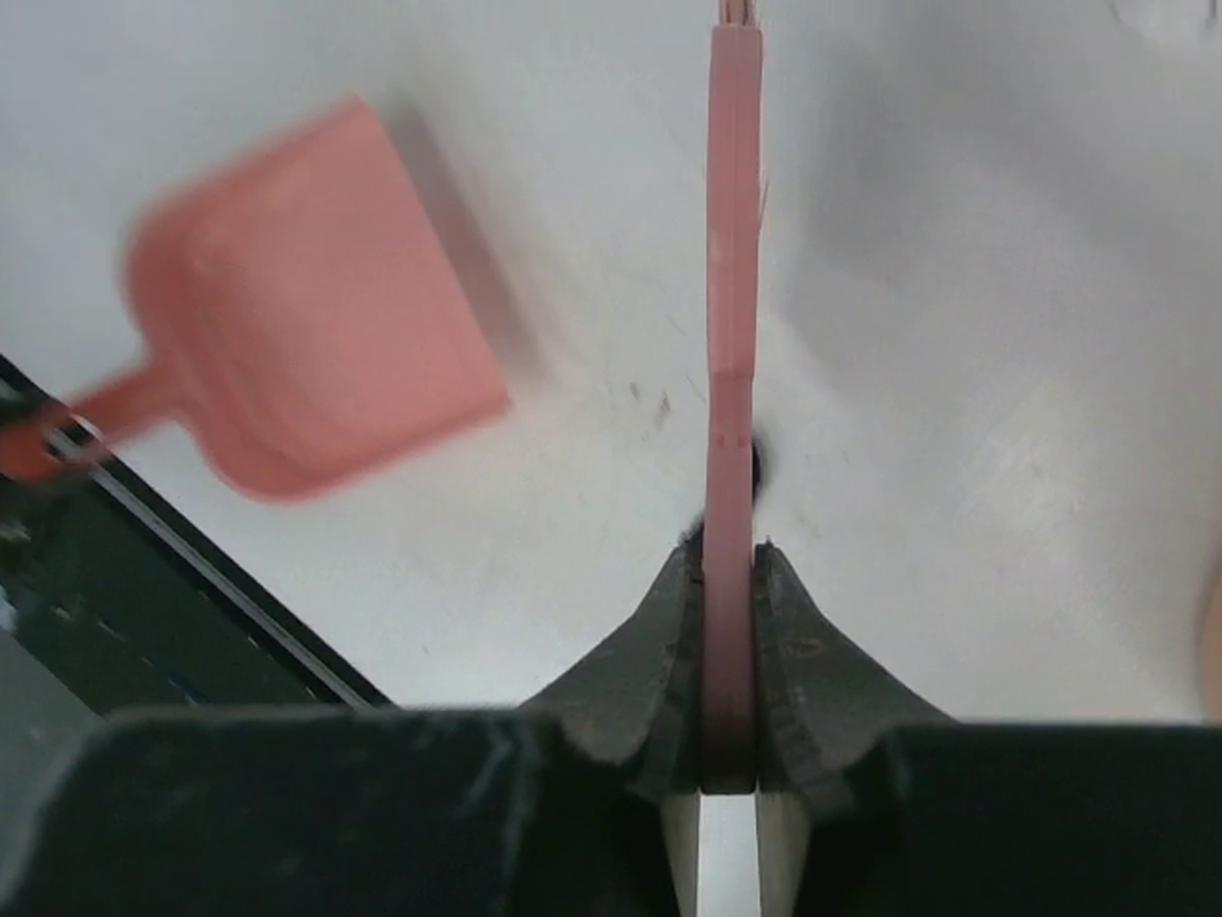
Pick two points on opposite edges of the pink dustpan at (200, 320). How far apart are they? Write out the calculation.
Actual size ≈ 12.9 cm
Opposite edges: (150, 213), (285, 500)
Size in the image = √((285 - 150)² + (500 - 213)²) = 317 px
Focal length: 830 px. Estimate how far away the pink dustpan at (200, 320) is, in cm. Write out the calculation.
Depth = focal length × actual size / size in the image = 830 × 12.9 / 317 = 33.8 cm
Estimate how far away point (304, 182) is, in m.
0.348
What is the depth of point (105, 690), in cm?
50.3
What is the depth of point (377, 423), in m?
0.372
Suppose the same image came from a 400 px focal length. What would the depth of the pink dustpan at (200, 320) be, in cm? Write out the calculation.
Depth = focal length × actual size / size in the image = 400 × 12.9 / 317 = 16.3 cm
